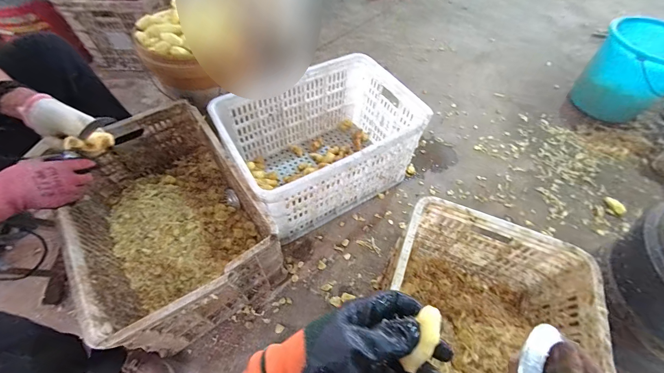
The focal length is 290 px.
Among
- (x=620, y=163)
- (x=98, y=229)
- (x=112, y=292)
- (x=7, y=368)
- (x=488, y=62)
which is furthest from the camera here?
(x=488, y=62)

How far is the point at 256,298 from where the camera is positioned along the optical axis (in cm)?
73.3

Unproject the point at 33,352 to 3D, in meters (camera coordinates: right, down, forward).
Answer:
(-0.457, 0.255, 0.437)

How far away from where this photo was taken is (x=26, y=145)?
600 mm

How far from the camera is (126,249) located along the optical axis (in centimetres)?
70.4

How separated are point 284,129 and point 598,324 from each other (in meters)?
0.893

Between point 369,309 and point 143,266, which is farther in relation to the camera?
point 143,266

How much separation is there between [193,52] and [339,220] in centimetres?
60.6

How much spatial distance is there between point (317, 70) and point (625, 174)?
3.725ft

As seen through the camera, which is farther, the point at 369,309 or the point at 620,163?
the point at 620,163

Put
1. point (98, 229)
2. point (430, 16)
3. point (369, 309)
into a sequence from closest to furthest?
point (369, 309)
point (98, 229)
point (430, 16)

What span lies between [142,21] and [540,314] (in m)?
1.253

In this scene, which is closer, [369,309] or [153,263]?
[369,309]

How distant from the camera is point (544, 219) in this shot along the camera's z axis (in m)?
0.901

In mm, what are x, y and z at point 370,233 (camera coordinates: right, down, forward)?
(118, 142, 865)

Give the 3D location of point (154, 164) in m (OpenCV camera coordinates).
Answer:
(-0.532, -0.065, 0.856)

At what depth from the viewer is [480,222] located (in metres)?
0.597

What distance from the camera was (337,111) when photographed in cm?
105.0

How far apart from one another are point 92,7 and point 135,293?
117.4 centimetres

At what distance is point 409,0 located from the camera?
1.763 metres

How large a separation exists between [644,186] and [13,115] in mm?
1732

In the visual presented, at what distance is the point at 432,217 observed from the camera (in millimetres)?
654

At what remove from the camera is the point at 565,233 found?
2.869 ft
